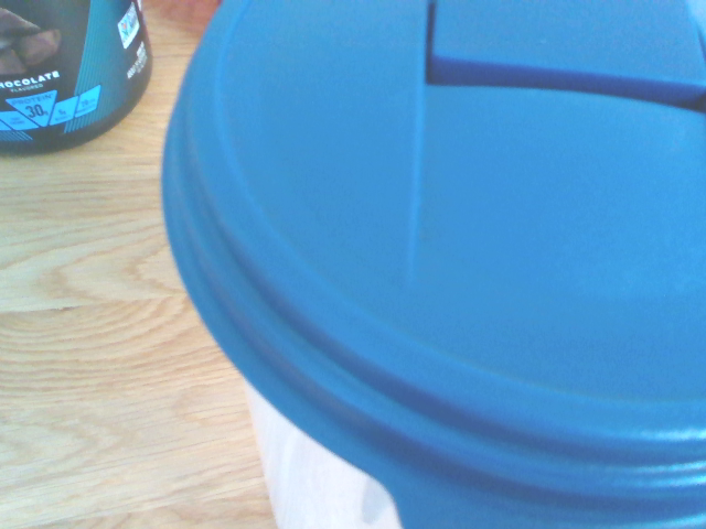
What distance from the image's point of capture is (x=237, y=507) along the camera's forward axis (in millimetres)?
273

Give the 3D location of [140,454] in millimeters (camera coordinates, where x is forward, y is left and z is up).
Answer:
(284, 90, -83)

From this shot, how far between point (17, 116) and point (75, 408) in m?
0.15

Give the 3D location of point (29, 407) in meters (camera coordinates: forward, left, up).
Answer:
(0.293, 0.141, -0.065)

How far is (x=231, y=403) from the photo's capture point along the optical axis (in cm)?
29.8

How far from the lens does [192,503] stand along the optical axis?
274 mm

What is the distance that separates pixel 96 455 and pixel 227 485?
0.187 feet

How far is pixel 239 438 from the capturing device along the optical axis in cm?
29.0

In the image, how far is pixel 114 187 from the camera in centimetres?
36.3

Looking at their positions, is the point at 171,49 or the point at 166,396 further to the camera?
the point at 171,49

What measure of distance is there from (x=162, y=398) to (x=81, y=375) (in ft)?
0.13

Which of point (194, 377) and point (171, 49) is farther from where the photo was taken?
point (171, 49)

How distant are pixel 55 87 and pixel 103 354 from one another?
5.35 inches

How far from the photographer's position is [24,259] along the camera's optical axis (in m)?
0.34

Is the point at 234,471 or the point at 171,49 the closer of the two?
the point at 234,471

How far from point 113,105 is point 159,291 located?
11.6 cm

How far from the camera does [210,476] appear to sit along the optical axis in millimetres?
280

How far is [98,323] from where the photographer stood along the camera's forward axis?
31.9 centimetres

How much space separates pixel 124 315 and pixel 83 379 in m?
0.04

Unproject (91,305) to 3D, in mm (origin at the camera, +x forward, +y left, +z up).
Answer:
(324, 126, -23)

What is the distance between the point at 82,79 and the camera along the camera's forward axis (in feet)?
1.13
